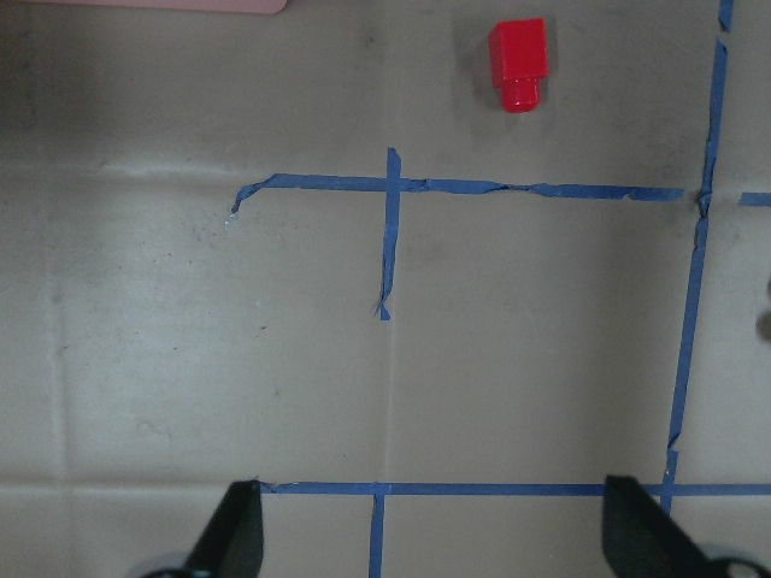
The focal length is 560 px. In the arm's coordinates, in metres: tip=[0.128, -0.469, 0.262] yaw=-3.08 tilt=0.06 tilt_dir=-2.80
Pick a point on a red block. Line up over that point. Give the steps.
Red block: at (519, 64)
Where the gripper would land: (385, 330)
Gap right in the image ≈ 0.093 m
Gap up in the image ≈ 0.185 m
Image right, in the arm's axes = (cos(yaw), sin(yaw)) = (cos(-3.08), sin(-3.08)) = (-0.998, -0.062)
Image up, in the arm's axes = (-sin(yaw), cos(yaw)) = (0.062, -0.998)
Move = gap right × image right + gap up × image up = 0.093 × (-0.998, -0.062) + 0.185 × (0.062, -0.998) = (-0.081, -0.190) m
New position = tip + move = (0.128, -0.469) + (-0.081, -0.190) = (0.047, -0.659) m
Distance to move = √((-0.081)² + (-0.190)²) = 0.207 m
Already lined up (within 0.02 m)? 0.207 ≥ 0.02, so no
